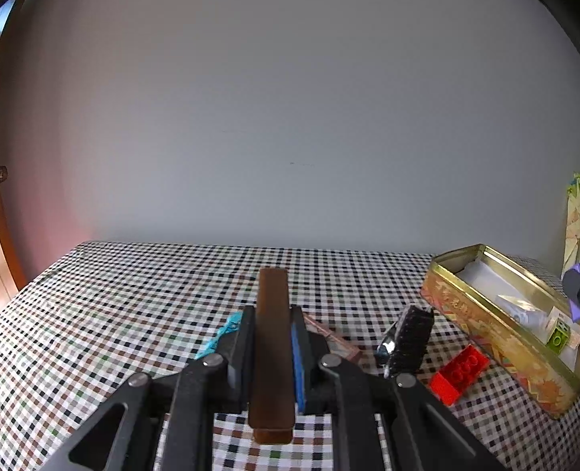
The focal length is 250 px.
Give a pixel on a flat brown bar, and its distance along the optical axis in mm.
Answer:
(272,351), 89 mm

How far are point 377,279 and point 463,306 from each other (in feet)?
0.432

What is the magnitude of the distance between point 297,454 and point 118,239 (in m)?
0.494

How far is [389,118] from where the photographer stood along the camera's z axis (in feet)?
1.105

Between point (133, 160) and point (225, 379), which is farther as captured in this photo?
point (133, 160)

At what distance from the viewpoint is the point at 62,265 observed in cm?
29.2

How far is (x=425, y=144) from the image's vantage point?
349 millimetres

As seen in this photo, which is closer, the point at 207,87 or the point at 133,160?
the point at 207,87

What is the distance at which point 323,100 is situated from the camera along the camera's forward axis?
33.1cm

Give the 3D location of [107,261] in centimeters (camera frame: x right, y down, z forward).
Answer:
(-30.1, 3.8, 32.3)

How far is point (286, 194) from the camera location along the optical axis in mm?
388

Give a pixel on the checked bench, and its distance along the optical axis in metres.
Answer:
(119, 299), 0.243 metres

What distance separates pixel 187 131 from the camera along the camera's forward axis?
1.146 ft

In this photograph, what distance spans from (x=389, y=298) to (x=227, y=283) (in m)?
0.206

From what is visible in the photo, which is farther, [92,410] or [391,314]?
[391,314]

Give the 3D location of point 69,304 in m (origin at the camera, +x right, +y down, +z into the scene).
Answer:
(-0.286, 0.086, 0.213)

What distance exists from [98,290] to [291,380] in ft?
1.025

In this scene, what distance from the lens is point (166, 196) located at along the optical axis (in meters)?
0.389

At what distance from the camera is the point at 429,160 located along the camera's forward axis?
35.9 cm
